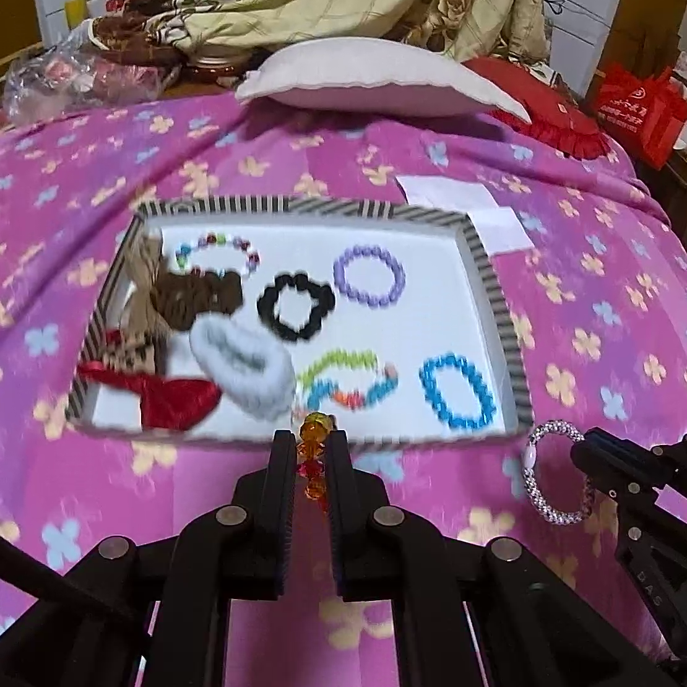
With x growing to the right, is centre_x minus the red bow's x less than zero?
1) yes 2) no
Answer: 2
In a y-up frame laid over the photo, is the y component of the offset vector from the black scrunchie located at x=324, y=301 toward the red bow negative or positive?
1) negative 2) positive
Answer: 1
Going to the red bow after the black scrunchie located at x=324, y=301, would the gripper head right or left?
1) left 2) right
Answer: 1
